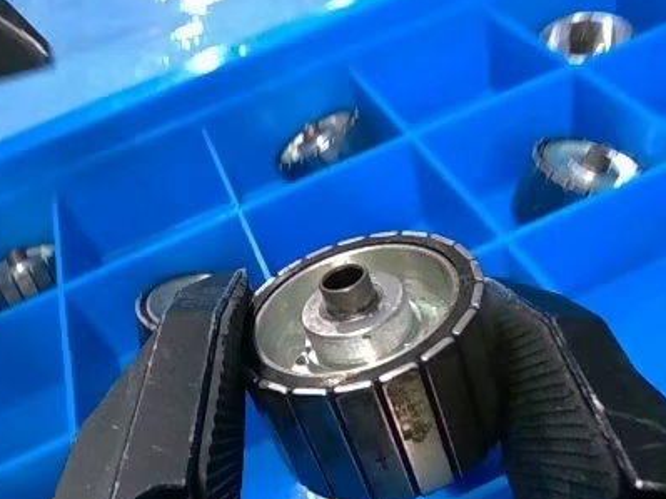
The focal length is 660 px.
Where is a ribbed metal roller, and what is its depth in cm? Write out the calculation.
Position in the image: (371, 371)
Opposite edges: (253, 384), (488, 356)
Apparent size = sqrt((488 - 253)**2 + (384 - 356)**2) = 237 px
Actual size ~ 2.9 cm
Depth = focal length * actual size / apparent size = 660 * 2.9 / 237 = 8.1 cm
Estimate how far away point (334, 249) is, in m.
0.10
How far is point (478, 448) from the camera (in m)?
0.08
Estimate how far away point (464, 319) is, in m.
0.08
